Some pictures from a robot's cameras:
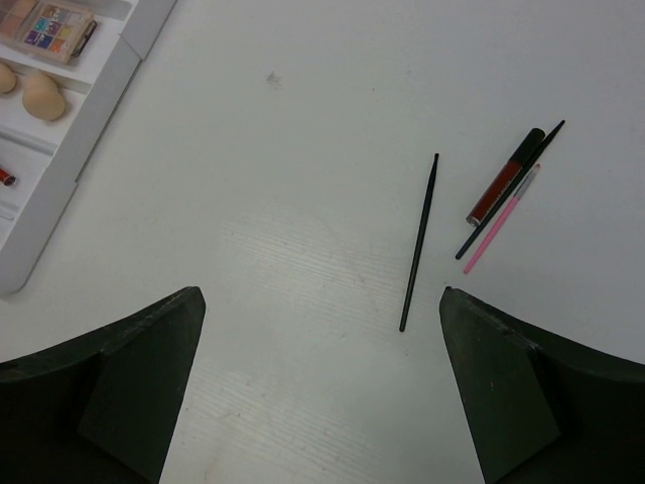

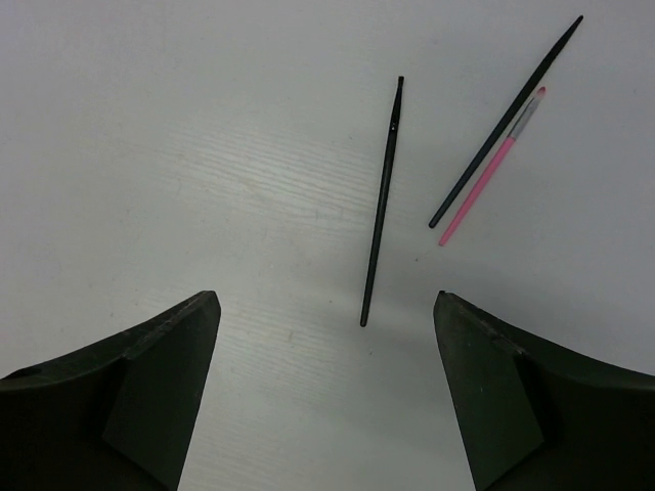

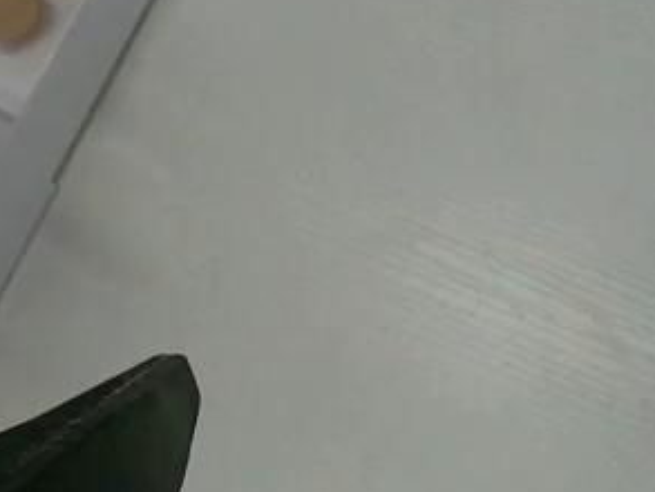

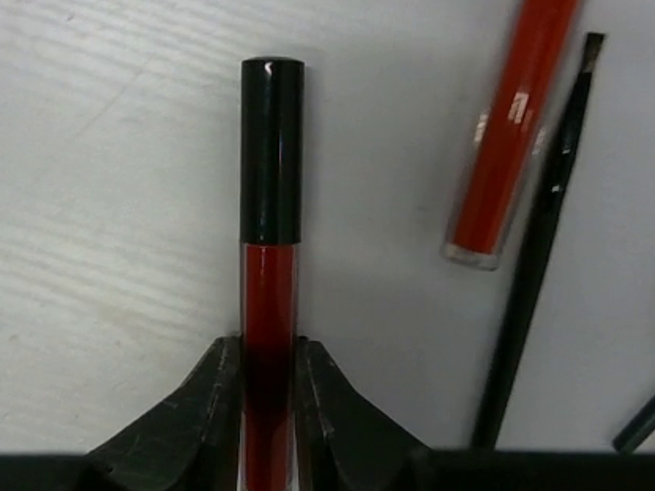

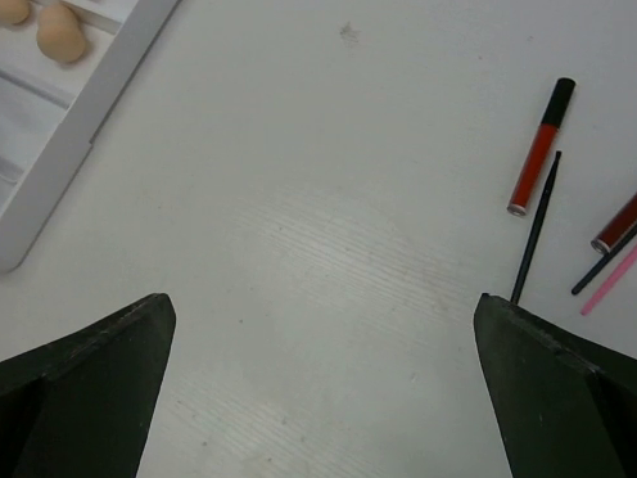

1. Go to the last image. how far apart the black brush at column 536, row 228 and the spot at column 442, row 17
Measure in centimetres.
18.3 centimeters
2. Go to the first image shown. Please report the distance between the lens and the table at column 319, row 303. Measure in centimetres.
35.0 centimeters
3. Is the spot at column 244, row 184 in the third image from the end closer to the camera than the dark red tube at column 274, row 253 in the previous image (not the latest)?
no
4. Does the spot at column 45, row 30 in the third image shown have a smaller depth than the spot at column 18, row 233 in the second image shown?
no
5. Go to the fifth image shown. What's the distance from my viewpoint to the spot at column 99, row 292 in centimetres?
40.1 centimeters
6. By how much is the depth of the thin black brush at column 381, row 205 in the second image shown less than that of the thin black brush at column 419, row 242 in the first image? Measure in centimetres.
8.7 centimeters
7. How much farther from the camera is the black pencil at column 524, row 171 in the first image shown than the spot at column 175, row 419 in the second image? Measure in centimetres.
23.5 centimeters
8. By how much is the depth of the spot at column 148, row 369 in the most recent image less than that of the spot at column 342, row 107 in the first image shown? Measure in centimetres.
26.4 centimeters
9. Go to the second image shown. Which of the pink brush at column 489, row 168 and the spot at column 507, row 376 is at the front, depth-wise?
the spot at column 507, row 376
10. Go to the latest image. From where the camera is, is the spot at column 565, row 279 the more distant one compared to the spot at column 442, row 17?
no
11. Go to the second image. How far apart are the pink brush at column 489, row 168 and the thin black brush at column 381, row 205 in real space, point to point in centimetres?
7.2 centimeters
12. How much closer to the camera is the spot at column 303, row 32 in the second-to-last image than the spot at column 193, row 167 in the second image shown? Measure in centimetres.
13.6 centimeters
